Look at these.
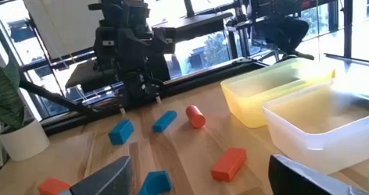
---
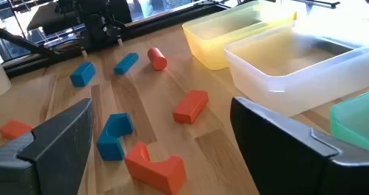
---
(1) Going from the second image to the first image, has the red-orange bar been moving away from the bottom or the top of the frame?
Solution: The top
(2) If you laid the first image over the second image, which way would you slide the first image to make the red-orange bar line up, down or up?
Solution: Up
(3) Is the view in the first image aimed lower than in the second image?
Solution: No
